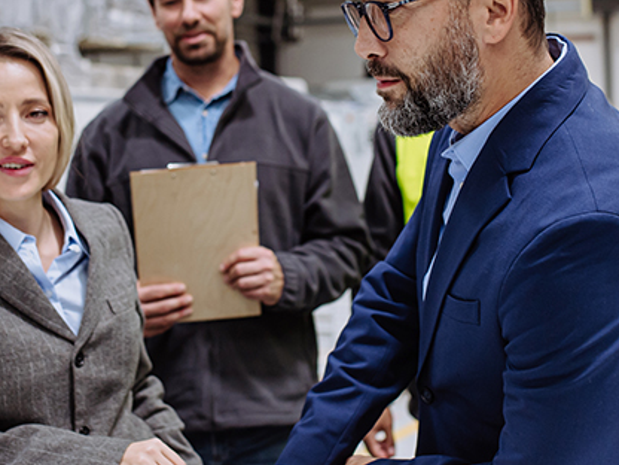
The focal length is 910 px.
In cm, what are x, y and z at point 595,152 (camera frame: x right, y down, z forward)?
(36, -10, 115)

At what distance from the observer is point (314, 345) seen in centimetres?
234

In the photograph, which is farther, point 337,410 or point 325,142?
point 325,142

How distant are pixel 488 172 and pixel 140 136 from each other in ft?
4.14

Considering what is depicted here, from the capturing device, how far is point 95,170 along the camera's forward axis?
2276mm

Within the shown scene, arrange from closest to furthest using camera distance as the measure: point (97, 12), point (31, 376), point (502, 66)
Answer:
point (502, 66) < point (31, 376) < point (97, 12)

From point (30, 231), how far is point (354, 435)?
0.72 meters

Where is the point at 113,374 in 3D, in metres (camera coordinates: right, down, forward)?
(-0.35, 0.25, 1.63)

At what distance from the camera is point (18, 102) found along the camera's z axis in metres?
1.61

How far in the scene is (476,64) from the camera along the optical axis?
4.10ft

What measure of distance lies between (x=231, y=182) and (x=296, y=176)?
0.37m

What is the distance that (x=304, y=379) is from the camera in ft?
7.45

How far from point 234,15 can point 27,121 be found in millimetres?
950

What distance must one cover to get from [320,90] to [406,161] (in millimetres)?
10322

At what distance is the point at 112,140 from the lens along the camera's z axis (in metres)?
2.28

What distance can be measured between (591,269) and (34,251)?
1.02m

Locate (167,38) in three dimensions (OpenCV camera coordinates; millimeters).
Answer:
(-369, -504, 2318)

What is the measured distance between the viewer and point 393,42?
1263 mm

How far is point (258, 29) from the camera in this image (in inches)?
610

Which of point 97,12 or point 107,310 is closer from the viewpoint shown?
point 107,310

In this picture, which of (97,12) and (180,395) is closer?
(180,395)

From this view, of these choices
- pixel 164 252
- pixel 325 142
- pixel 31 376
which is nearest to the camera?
pixel 31 376

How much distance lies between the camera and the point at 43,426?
4.89 feet
